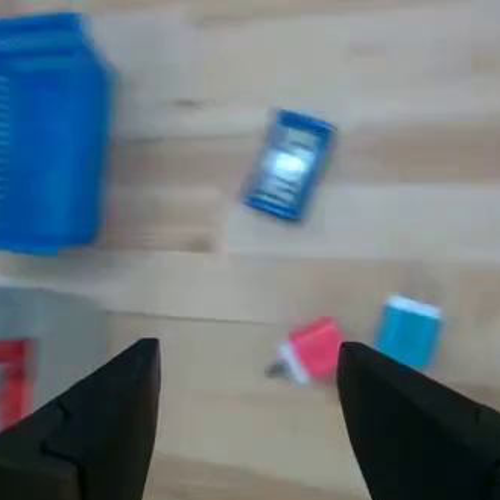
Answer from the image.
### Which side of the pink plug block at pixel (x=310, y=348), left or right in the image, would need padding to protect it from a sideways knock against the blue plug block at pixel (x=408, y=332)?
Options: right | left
right

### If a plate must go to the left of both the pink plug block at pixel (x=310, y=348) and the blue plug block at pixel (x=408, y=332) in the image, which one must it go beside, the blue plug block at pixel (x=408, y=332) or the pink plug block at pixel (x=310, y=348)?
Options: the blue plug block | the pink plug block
the pink plug block

